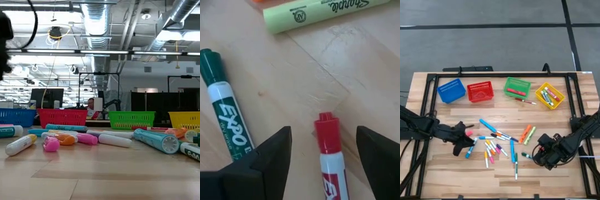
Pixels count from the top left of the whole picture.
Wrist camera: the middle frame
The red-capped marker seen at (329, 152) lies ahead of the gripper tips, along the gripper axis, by 0.7cm.
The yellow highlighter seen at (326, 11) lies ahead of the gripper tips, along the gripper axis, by 4.5cm.
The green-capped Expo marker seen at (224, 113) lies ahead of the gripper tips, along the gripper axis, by 2.1cm.
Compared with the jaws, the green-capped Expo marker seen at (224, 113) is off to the left.
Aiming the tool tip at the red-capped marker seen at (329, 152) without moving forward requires 0.5cm to the right and 2.0cm down.
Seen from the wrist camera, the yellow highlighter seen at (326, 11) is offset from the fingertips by 0.3cm to the right.
